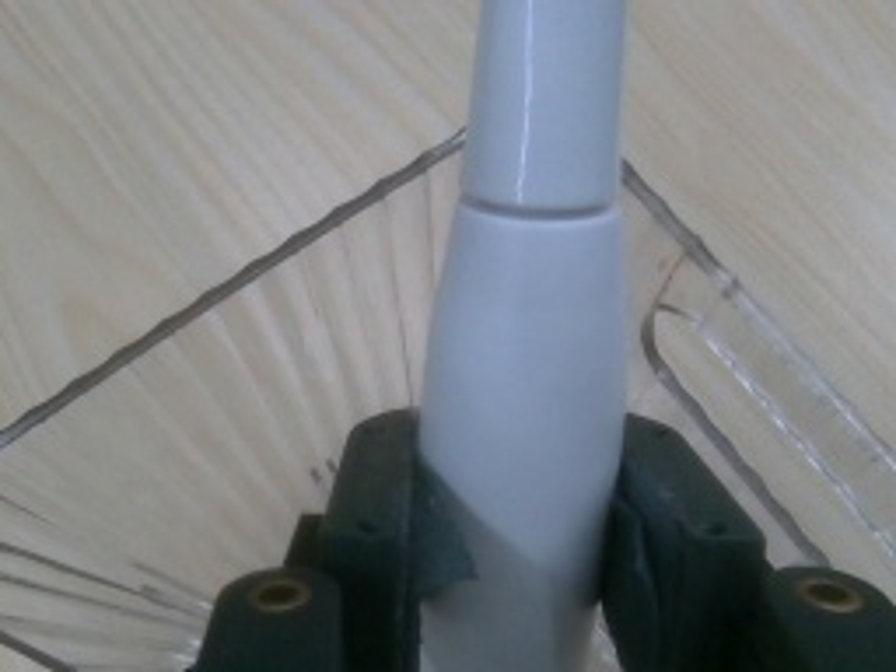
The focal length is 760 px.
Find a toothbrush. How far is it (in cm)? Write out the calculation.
Position in the image: (526, 351)
Endpoints: (421, 418), (621, 421)
Size in the image = √((621 − 421)² + (421 − 418)²) = 200 px
Real size ≈ 2.3 cm
Depth = focal length × real size ÷ size in the image = 760 × 2.3 ÷ 200 = 8.7 cm
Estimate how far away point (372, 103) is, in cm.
24.0
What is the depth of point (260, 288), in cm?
21.7
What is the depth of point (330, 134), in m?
0.236
